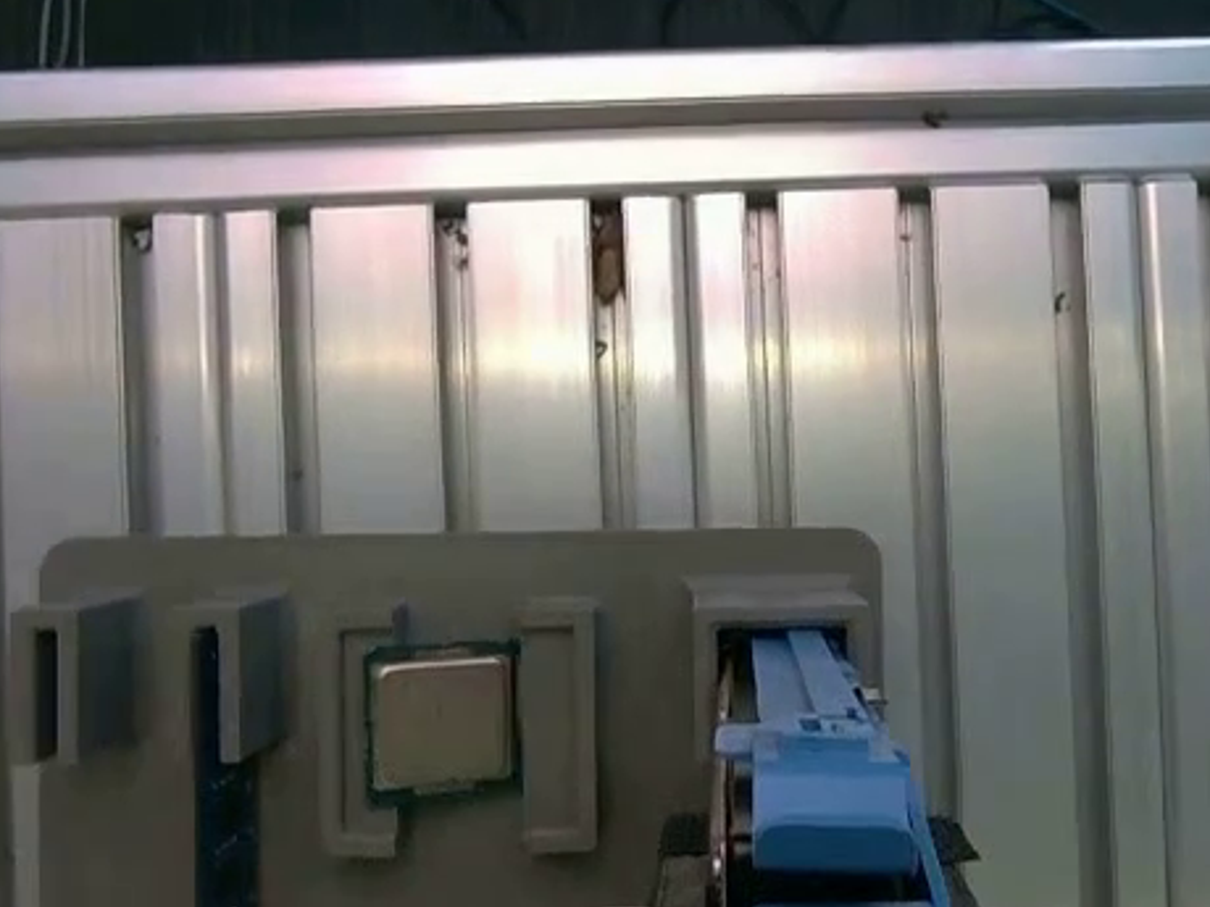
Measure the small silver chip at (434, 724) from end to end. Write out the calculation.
Real span ≈ 3.3 cm
Edge pixels: (369, 724), (511, 724)
Span in the image = 511 - 369 = 142 px
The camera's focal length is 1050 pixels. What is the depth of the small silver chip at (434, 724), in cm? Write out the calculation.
Distance from the camera = focal length * real span / span in the image = 1050 * 3.3 / 142 = 24.4 cm
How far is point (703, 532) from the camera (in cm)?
26.1
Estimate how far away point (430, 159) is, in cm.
26.9
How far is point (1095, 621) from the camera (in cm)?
27.4
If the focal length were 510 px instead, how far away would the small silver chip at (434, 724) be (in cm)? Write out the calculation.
Distance from the camera = focal length * real span / span in the image = 510 * 3.3 / 142 = 11.9 cm
